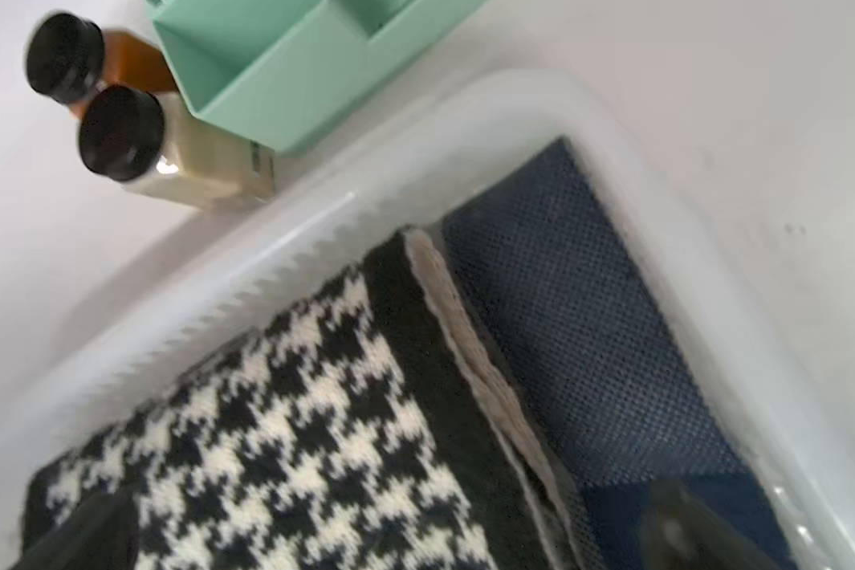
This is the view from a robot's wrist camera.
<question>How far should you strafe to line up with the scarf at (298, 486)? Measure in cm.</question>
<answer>left by 3.1 cm</answer>
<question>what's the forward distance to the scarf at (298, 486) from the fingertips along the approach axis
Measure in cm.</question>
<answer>6.7 cm</answer>
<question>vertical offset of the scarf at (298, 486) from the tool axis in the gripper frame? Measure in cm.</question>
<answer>down by 7.8 cm</answer>
